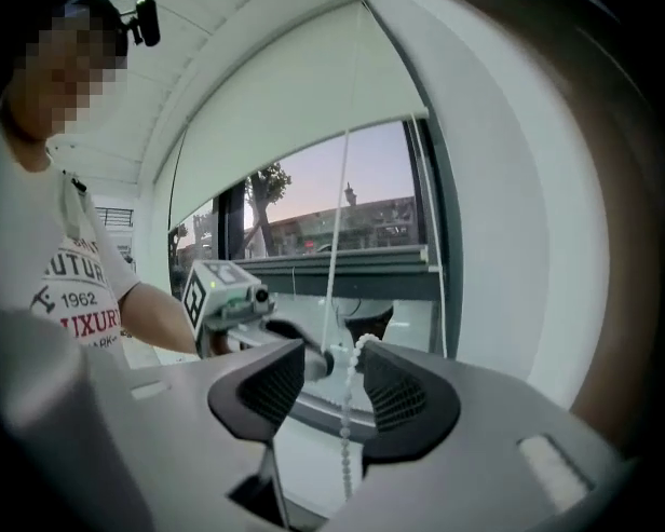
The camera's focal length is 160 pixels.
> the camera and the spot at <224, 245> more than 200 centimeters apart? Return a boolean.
false
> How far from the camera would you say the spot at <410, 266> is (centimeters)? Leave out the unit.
37.0
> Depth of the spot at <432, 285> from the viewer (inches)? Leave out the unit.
14.0
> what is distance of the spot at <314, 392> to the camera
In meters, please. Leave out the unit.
0.755
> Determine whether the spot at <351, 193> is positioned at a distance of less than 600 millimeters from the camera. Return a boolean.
true
